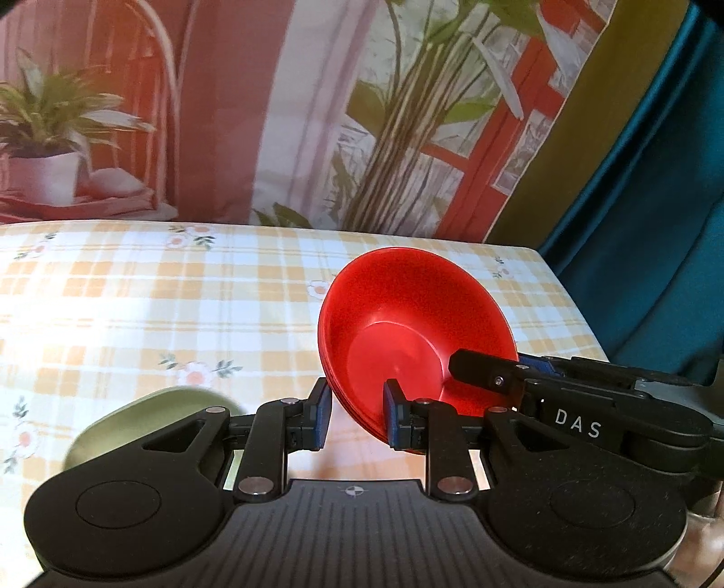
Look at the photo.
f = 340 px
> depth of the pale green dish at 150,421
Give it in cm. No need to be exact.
Approx. 19 centimetres.
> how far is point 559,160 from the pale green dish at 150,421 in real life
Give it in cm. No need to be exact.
Approx. 71 centimetres.
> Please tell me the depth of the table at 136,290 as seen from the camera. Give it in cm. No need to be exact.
Approx. 28 centimetres.
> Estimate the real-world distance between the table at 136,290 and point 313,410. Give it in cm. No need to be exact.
Approx. 27 centimetres.
